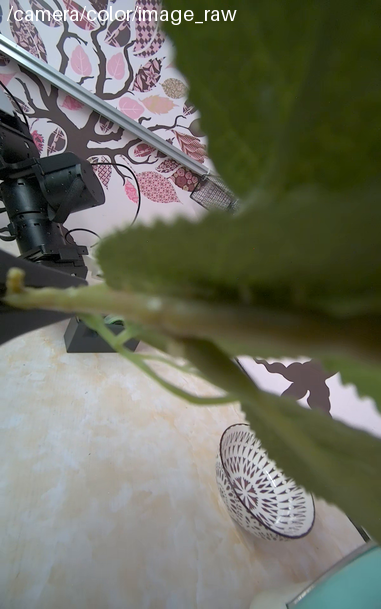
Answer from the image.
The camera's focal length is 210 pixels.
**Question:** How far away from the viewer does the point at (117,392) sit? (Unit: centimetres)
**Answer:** 33.5 cm

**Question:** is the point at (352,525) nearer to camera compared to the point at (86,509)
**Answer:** no

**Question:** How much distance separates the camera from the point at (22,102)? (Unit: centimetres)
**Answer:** 56.7 cm

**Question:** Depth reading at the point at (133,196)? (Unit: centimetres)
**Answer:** 75.0 cm

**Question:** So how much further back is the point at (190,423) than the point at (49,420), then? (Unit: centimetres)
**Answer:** 9.4 cm

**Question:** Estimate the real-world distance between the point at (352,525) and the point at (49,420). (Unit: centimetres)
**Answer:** 43.1 cm

